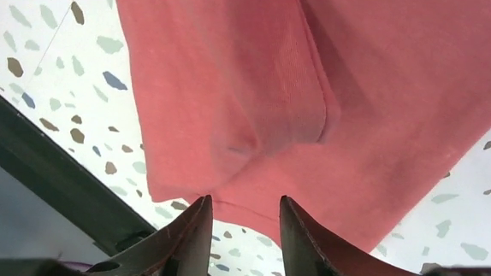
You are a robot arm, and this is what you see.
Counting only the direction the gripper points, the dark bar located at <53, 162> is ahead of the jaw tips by 13.4 cm.
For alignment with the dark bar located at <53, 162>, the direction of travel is left.
